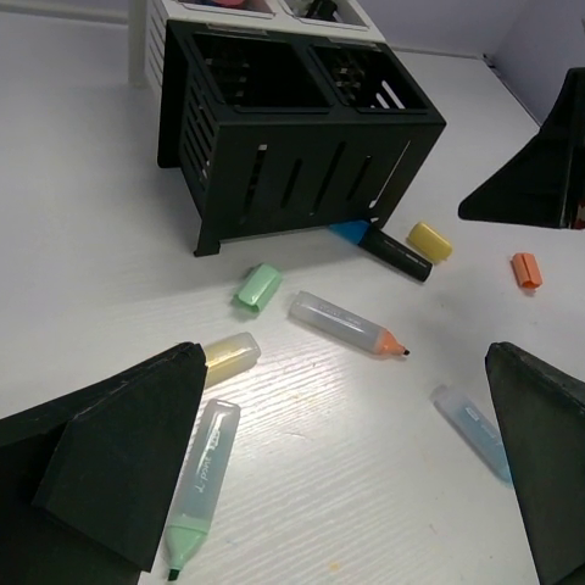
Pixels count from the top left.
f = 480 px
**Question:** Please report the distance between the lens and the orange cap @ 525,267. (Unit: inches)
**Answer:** It's roughly 20.0 in from the lens.

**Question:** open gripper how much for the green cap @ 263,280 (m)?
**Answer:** Close to 0.023 m.

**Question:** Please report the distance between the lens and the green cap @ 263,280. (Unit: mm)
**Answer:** I'd say 366 mm.

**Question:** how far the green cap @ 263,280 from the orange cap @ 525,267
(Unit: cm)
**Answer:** ~28.7 cm

